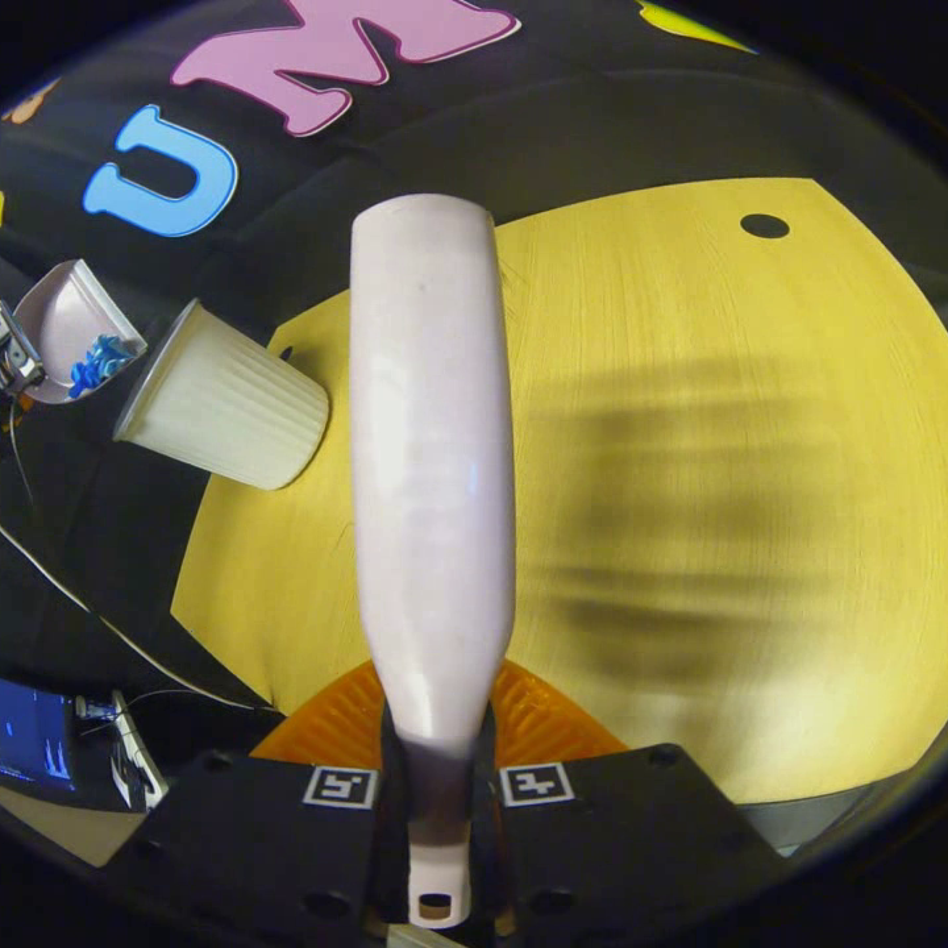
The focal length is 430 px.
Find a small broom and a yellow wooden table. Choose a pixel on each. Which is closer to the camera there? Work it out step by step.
Small broom: pixel (429, 475), depth ≈ 8.7 cm
Yellow wooden table: pixel (737, 500), depth ≈ 20.7 cm
Depths: 8.7 < 20.7
Closer to the camera: small broom
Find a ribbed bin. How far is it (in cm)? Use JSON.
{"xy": [227, 400], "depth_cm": 44.2}
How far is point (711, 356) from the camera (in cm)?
23.8
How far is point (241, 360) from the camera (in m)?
0.443
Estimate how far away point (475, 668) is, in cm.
9.2
